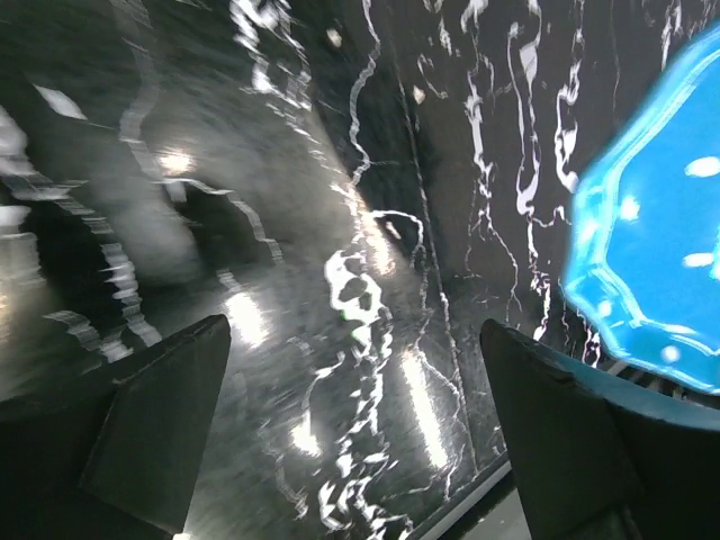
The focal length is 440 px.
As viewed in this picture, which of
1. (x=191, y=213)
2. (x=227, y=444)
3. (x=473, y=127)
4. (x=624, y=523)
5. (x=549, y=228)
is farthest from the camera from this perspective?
(x=549, y=228)

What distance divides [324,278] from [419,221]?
0.193ft

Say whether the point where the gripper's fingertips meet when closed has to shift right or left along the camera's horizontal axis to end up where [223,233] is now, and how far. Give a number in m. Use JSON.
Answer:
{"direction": "left", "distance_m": 0.053}

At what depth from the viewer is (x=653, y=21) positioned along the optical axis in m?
0.290

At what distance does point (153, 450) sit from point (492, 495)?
305 millimetres

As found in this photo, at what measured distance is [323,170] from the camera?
19.0cm

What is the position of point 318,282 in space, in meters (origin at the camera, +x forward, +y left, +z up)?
(0.202, 0.020, -0.004)

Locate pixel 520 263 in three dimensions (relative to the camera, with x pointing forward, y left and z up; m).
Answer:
(0.277, -0.100, 0.007)

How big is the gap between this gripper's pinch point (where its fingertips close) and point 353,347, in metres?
0.075

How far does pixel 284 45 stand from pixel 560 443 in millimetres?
163

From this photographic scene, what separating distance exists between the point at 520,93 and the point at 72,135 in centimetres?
21.5

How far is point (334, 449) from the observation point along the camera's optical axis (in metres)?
0.232

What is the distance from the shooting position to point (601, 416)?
7.8 cm

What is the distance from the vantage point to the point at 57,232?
14.4 cm

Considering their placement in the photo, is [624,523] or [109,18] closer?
[624,523]

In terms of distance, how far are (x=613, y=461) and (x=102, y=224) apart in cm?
16.1

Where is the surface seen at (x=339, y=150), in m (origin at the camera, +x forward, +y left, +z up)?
(0.191, 0.010, 0.054)

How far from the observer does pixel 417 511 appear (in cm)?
28.3

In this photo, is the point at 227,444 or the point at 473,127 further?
the point at 473,127

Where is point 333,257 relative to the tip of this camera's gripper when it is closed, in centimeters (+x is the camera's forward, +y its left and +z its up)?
(5.4, 1.1, 2.7)

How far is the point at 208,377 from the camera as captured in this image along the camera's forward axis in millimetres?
129

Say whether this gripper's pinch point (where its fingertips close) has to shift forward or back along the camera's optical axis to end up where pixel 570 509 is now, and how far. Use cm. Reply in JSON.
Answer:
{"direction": "back", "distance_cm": 6.0}

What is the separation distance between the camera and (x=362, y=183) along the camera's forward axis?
20.2cm

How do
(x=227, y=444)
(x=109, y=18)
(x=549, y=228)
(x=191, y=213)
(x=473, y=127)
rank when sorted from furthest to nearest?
(x=549, y=228) > (x=473, y=127) > (x=227, y=444) > (x=191, y=213) > (x=109, y=18)

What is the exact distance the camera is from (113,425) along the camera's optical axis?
0.079m

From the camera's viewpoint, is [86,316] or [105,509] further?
[86,316]

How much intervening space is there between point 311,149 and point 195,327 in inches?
3.65
